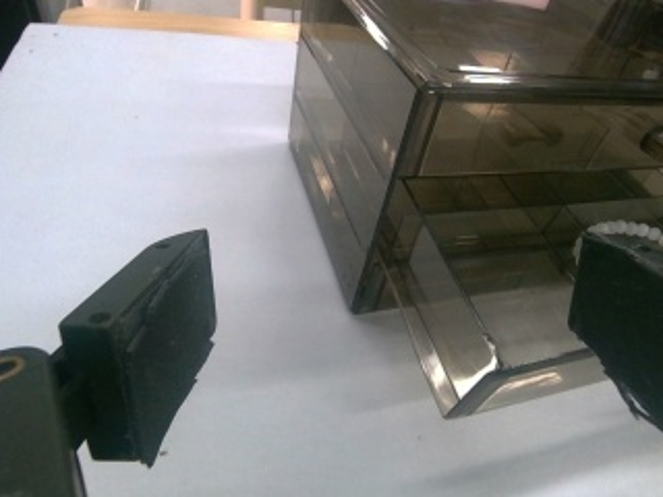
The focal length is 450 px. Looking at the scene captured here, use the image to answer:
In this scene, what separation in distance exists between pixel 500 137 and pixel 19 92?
28.3cm

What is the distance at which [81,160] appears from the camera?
9.40 inches

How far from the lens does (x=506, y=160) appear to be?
0.151m

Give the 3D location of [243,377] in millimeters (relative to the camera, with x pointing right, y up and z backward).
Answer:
(-32, -47, -164)

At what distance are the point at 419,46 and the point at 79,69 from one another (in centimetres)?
26.5

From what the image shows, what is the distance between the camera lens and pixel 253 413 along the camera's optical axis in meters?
0.155

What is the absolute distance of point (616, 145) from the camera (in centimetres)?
16.1

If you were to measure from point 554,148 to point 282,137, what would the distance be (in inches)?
6.84

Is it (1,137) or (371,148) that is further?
(1,137)

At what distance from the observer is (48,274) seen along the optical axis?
0.603ft

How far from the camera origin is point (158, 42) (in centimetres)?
35.7

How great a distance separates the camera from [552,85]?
134 millimetres

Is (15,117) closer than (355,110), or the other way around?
(355,110)

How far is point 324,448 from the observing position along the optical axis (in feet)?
0.492

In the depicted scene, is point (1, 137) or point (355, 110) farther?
point (1, 137)

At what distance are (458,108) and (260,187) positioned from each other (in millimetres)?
139

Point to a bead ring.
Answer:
[641, 230]

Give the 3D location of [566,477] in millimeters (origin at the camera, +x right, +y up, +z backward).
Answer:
(83, -81, -154)
